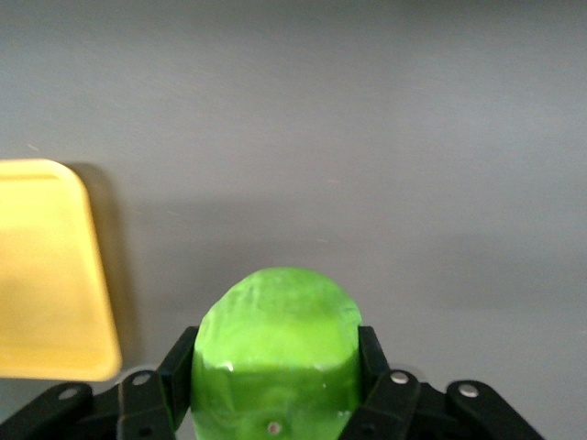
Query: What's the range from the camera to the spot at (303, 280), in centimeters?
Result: Approx. 15.6 cm
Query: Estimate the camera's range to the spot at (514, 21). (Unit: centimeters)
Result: Approx. 30.0 cm
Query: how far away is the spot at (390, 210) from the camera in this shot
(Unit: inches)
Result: Approx. 13.9 in
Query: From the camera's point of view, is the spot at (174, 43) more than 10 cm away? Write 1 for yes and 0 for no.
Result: 1
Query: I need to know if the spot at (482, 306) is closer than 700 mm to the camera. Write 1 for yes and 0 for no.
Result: 1
